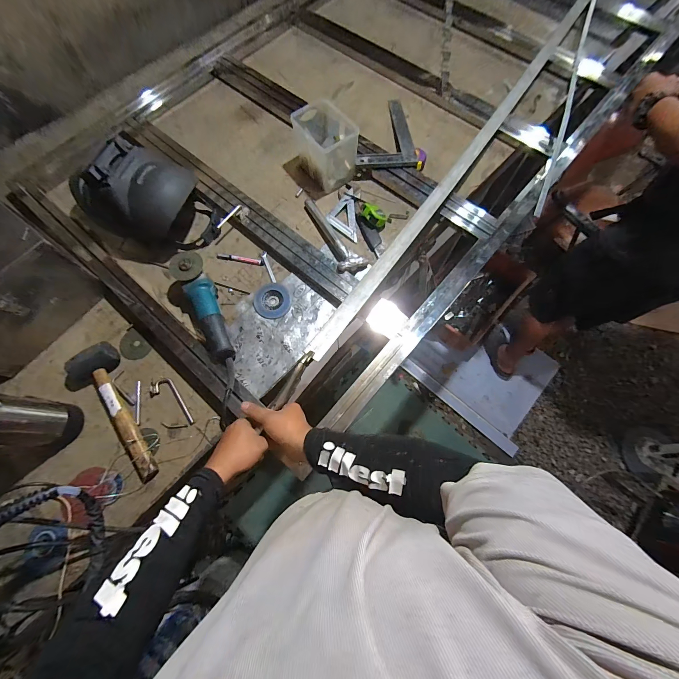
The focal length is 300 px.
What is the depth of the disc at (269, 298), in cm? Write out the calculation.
Edge pixels: (252, 301), (290, 301)
Actual size ≈ 10.1 cm
Apparent size = 290 - 252 = 38 px
Depth = focal length · actual size / apparent size = 300 · 10.1 / 38 = 79.7 cm
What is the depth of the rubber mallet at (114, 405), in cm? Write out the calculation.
Edge pixels: (95, 344), (143, 484)
Actual size ≈ 33.1 cm
Apparent size = √((143 - 95)² + (484 - 344)²) = 148 px
Depth = focal length · actual size / apparent size = 300 · 33.1 / 148 = 67.1 cm
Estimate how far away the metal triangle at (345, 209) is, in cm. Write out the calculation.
Edge pixels: (351, 186), (350, 241)
Actual size ≈ 15.7 cm
Apparent size = √((351 - 350)² + (241 - 186)²) = 55 px
Depth = focal length · actual size / apparent size = 300 · 15.7 / 55 = 85.6 cm
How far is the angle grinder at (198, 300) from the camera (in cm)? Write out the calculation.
Edge pixels: (180, 252), (233, 359)
Actual size ≈ 29.5 cm
Apparent size = √((233 - 180)² + (359 - 252)²) = 119 px
Depth = focal length · actual size / apparent size = 300 · 29.5 / 119 = 74.4 cm
